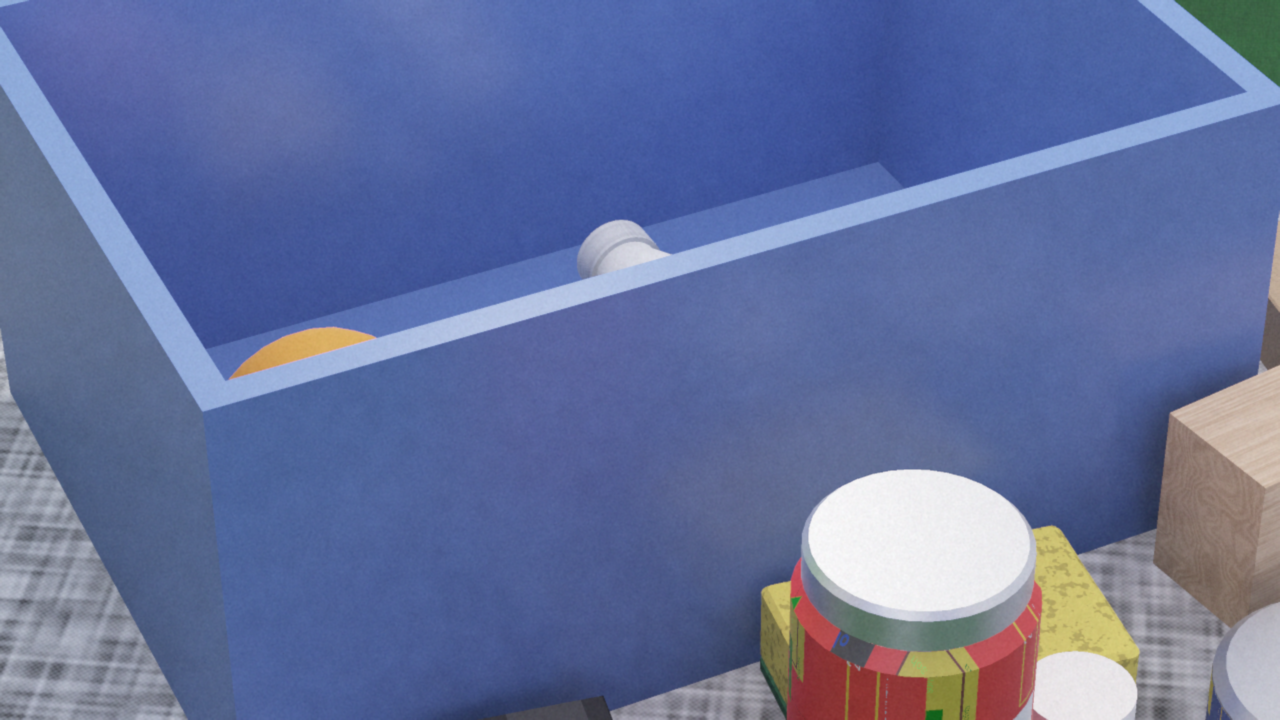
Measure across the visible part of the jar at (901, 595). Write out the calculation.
True span ≈ 7.1 cm
Opposite edges: (790, 595), (1041, 595)
Span in the image = 1041 − 790 = 251 px
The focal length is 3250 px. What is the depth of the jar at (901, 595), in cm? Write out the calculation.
Depth = focal length × true span ÷ span in the image = 3250 × 7.1 ÷ 251 = 91.9 cm
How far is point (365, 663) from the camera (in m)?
1.024
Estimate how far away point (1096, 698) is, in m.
1.007
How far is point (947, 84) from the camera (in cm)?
127.2
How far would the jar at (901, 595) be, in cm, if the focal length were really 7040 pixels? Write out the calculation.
Depth = focal length × true span ÷ span in the image = 7040 × 7.1 ÷ 251 = 199.1 cm
